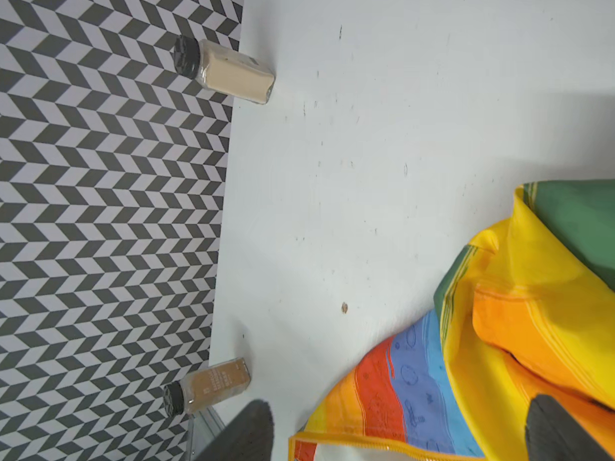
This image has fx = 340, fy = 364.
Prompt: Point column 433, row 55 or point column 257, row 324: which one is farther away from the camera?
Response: Point column 257, row 324.

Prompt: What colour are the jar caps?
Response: The jar caps are black or very dark grey.

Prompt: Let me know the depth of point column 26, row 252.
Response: About 58.9cm.

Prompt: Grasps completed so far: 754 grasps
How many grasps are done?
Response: 754 grasps have been completed so far.

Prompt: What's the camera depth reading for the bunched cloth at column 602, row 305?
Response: About 11.8cm.

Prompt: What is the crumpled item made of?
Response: Thin fabric

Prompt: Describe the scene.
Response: A crumpled multicoloured piece of material lies on a white, slightly marked surface. Two small jars with dark caps lie on their sides near a grey, black and white zigzag-patterned area on the left. Dark, blurry gripper tips show at the bottom edge.

